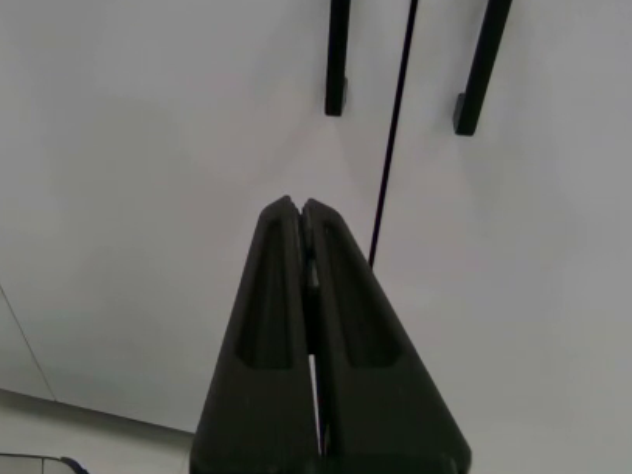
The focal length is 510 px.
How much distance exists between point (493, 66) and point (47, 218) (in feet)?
1.279

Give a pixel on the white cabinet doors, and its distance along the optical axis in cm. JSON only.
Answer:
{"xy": [159, 134], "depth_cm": 37.3}

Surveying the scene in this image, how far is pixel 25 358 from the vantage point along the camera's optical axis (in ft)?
2.010

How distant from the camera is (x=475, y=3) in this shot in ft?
0.968

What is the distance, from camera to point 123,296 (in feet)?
1.634

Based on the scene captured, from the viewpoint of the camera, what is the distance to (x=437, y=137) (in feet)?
1.144

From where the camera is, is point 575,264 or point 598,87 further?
point 575,264

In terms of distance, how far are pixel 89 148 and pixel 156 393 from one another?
34.0 cm

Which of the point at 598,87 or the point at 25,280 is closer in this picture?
the point at 598,87

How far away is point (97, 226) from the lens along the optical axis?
44.3 centimetres

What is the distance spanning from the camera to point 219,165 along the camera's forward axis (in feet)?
1.260

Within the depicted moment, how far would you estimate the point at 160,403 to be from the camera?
618 mm

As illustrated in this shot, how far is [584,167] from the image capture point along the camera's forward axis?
0.349 metres

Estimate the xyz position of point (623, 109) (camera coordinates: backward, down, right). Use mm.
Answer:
(-322, -77, 184)

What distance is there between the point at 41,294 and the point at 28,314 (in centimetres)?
4.9

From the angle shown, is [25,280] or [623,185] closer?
[623,185]

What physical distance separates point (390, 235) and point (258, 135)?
129mm

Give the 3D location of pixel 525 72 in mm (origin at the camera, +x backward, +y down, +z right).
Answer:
(-315, -99, 124)
